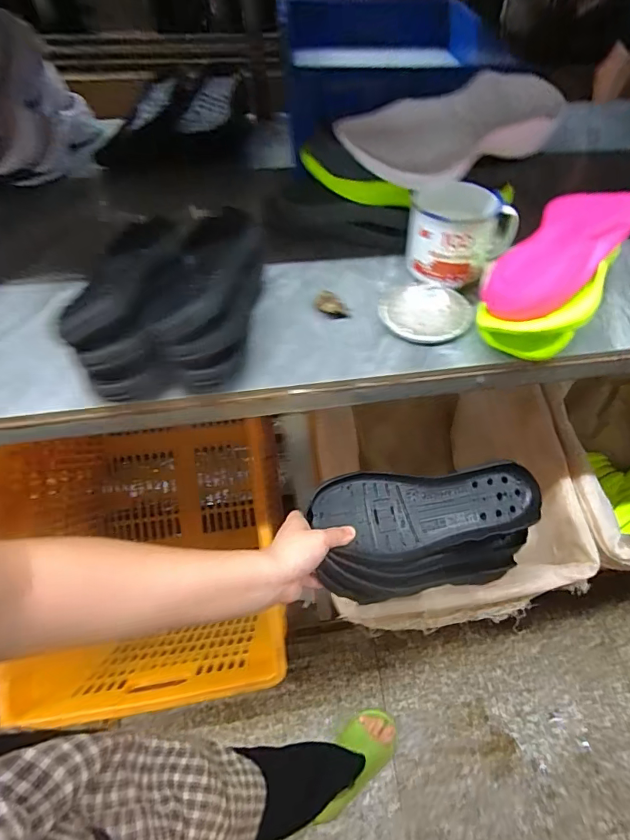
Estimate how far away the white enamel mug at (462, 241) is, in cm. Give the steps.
Edges: (407, 230), (518, 230)
True span: about 13.8 cm
Apparent span = 518 - 407 = 111 px
Focal length: about 470 px
Depth = focal length * true span / apparent span = 470 * 13.8 / 111 = 58.4 cm
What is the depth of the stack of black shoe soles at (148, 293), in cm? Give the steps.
Edges: (62, 309), (254, 309)
True span: about 20.4 cm
Apparent span = 254 - 62 = 192 px
Depth = focal length * true span / apparent span = 470 * 20.4 / 192 = 49.9 cm
